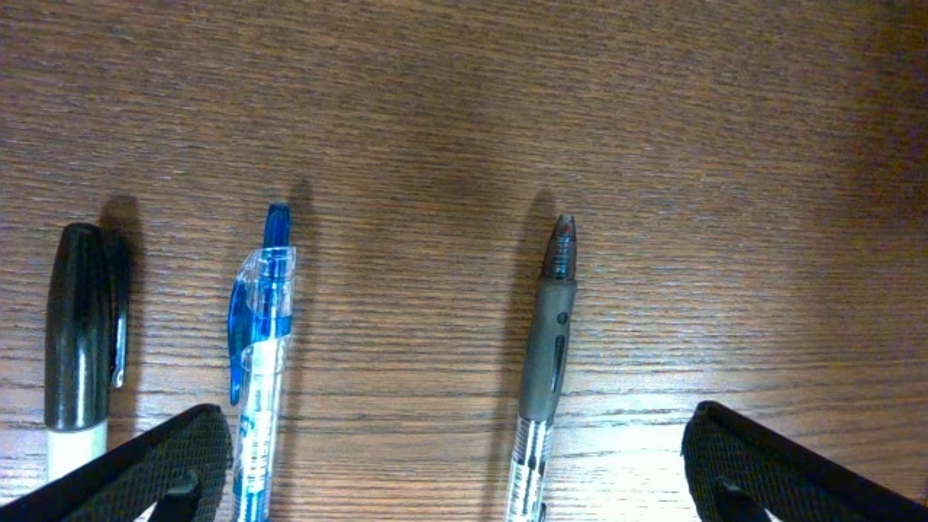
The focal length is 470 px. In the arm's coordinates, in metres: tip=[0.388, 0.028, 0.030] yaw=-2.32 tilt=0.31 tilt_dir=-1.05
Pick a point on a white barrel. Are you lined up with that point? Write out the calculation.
White barrel: at (77, 450)
Where the gripper would land: (448, 357)
Gap right in the image ≈ -0.093 m
Gap up in the image ≈ -0.017 m
Image right, in the arm's axes = (cos(yaw), sin(yaw)) = (cos(-2.32), sin(-2.32)) = (-0.681, -0.732)
Image up, in the arm's axes = (-sin(yaw), cos(yaw)) = (0.732, -0.681)
Move = gap right * image right + gap up * image up = -0.093 * (-0.681, -0.732) + (-0.017) * (0.732, -0.681) = (0.051, 0.080) m
Goal = tip + move = (0.388, 0.028) + (0.051, 0.080) = (0.439, 0.108) m
Distance to move = sqrt(0.051^2 + 0.080^2) = 0.095 m
Lined up (within 0.02 m)? 0.095 >= 0.02, so no
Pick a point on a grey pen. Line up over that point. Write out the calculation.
Grey pen: at (548, 348)
Where the gripper would land: (448, 357)
Gap right in the image ≈ 0.026 m
Gap up in the image ≈ 0.005 m
Image right, in the arm's axes = (cos(yaw), sin(yaw)) = (cos(-2.32), sin(-2.32)) = (-0.681, -0.732)
Image up, in the arm's axes = (-sin(yaw), cos(yaw)) = (0.732, -0.681)
Move = gap right * image right + gap up * image up = 0.026 * (-0.681, -0.732) + 0.005 * (0.732, -0.681) = (-0.014, -0.022) m
Goal = tip + move = (0.388, 0.028) + (-0.014, -0.022) = (0.374, 0.006) m
Distance to move = sqrt((-0.014)^2 + (-0.022)^2) = 0.026 m
Already lined up (within 0.02 m)? 0.026 >= 0.02, so no
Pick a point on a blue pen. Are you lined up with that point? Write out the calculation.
Blue pen: at (261, 348)
Where the gripper would land: (448, 357)
Gap right in the image ≈ -0.048 m
Gap up in the image ≈ 0.007 m
Image right, in the arm's axes = (cos(yaw), sin(yaw)) = (cos(-2.32), sin(-2.32)) = (-0.681, -0.732)
Image up, in the arm's axes = (-sin(yaw), cos(yaw)) = (0.732, -0.681)
Move = gap right * image right + gap up * image up = -0.048 * (-0.681, -0.732) + 0.007 * (0.732, -0.681) = (0.038, 0.030) m
Goal = tip + move = (0.388, 0.028) + (0.038, 0.030) = (0.426, 0.058) m
Distance to move = sqrt(0.038^2 + 0.030^2) = 0.048 m
Lined up (within 0.02 m)? 0.048 >= 0.02, so no
